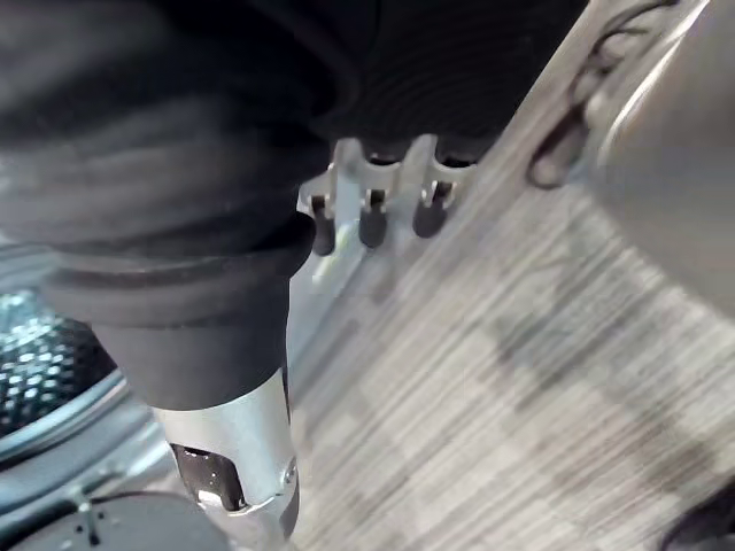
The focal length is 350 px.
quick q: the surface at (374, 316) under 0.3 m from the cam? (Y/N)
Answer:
N
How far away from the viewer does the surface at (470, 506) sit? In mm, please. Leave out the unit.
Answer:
654
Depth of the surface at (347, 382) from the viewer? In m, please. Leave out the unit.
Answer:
0.717
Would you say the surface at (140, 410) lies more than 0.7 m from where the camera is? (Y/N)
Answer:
N
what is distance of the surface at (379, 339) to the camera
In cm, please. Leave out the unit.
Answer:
67.2
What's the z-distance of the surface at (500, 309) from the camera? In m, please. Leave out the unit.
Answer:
0.577
